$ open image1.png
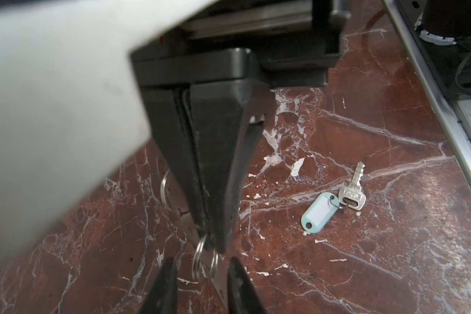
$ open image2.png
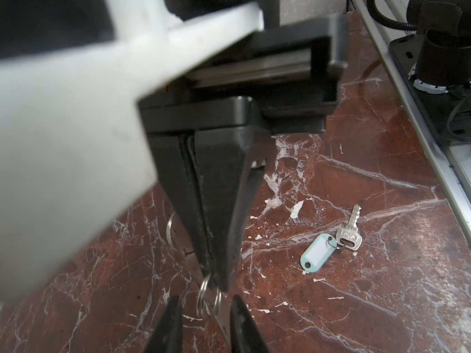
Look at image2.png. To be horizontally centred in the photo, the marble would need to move left.
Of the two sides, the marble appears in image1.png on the right.
